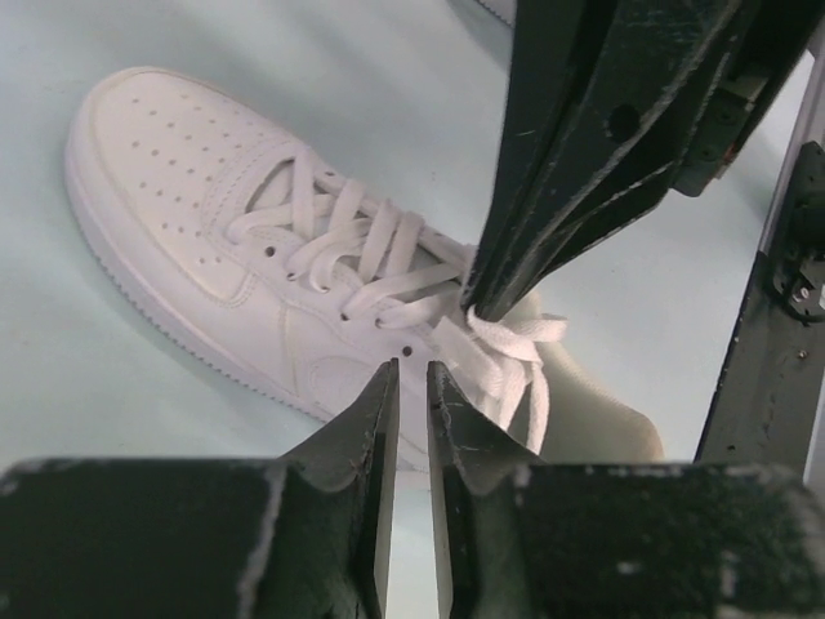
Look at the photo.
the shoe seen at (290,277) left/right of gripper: left
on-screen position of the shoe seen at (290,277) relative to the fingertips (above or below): above
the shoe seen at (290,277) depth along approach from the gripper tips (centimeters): 4.9
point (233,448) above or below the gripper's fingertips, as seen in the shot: below
